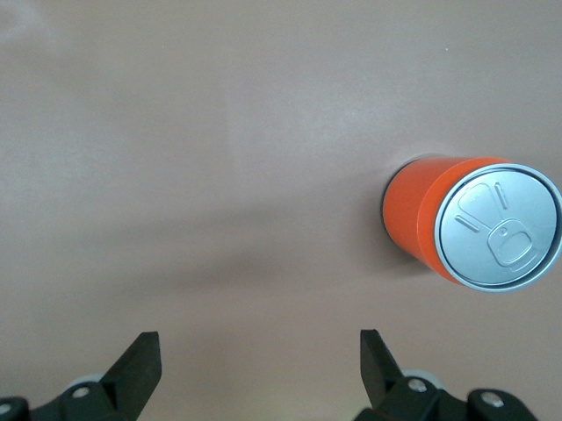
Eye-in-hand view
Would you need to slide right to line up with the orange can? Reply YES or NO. YES
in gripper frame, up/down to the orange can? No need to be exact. up by 2 cm
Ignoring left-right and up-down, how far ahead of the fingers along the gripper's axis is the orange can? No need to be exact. 26 cm
